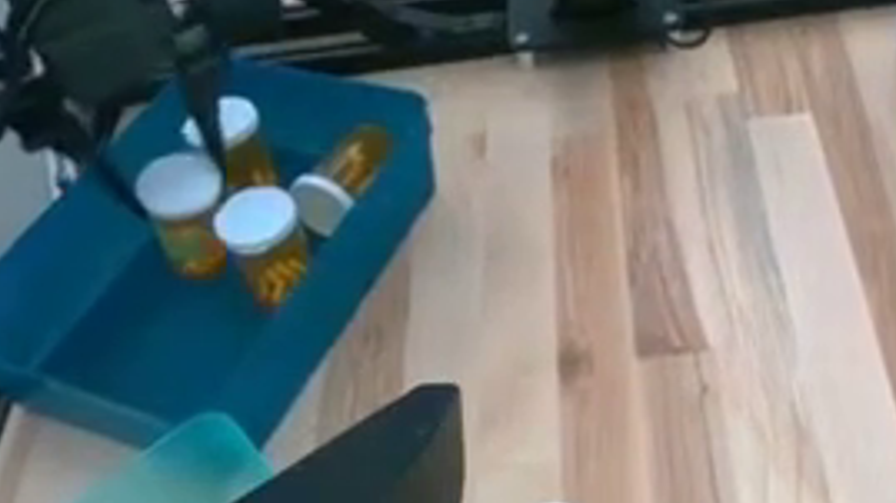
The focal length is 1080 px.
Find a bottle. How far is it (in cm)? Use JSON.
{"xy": [181, 181], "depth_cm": 64.3}
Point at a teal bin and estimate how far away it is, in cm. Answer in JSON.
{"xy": [204, 464], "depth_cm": 53.5}
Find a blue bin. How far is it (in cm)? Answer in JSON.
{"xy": [121, 344], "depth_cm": 65.6}
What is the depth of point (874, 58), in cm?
76.9
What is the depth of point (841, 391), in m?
0.578
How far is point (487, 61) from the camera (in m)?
0.817
